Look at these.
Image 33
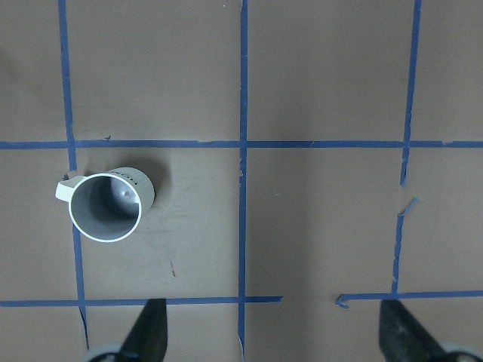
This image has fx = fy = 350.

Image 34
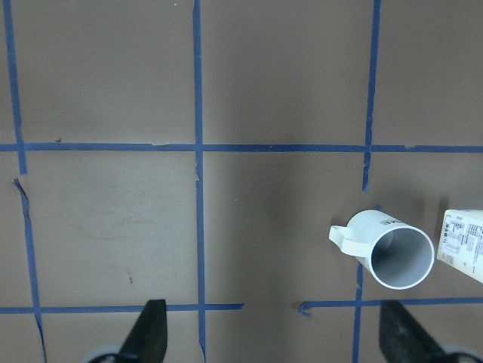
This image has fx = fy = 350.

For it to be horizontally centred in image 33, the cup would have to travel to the right.
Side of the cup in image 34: right.
